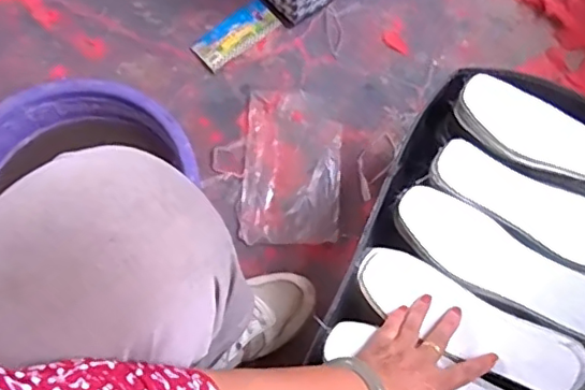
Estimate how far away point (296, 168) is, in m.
0.816
